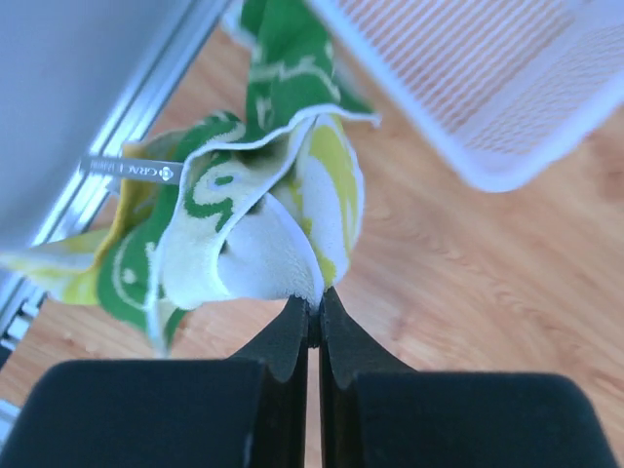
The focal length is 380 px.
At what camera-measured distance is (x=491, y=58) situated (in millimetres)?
383

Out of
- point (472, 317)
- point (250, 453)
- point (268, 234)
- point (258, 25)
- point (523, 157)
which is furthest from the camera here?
point (472, 317)

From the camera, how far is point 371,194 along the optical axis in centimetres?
39.7

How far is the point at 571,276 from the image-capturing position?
0.428m

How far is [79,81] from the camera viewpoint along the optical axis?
31.8 cm

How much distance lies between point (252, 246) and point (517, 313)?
15.17 inches

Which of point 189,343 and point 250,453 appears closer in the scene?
point 250,453

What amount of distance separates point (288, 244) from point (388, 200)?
0.895 ft

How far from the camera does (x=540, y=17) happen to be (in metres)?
0.382

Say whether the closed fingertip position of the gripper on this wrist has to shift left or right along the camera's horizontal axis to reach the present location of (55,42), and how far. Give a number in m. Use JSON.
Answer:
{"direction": "left", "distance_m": 0.191}

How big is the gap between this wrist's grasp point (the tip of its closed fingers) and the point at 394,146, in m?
0.280

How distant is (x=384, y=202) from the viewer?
1.310ft

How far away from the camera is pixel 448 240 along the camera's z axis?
0.410 meters

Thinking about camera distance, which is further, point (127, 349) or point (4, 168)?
point (127, 349)

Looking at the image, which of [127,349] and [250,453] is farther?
[127,349]

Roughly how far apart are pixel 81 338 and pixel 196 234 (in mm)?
314

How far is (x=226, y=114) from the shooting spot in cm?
36.9

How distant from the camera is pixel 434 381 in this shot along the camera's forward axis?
0.108ft

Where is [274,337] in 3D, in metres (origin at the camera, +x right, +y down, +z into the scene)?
(-0.010, 0.024, 0.089)

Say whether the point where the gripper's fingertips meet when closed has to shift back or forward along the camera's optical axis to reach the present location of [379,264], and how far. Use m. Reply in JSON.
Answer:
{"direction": "forward", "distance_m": 0.258}

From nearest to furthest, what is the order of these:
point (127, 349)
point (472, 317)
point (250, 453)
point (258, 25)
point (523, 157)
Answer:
point (250, 453) → point (523, 157) → point (258, 25) → point (127, 349) → point (472, 317)

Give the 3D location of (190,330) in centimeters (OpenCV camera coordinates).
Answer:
(-13.4, 9.7, 39.6)

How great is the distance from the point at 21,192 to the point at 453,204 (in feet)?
1.371

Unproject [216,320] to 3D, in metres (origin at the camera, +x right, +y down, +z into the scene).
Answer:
(-0.106, 0.087, 0.398)

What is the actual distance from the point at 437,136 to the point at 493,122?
0.094 meters

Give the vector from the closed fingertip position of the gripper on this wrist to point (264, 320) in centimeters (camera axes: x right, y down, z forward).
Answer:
(-5.6, 6.8, 25.3)

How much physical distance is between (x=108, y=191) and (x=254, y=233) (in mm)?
292
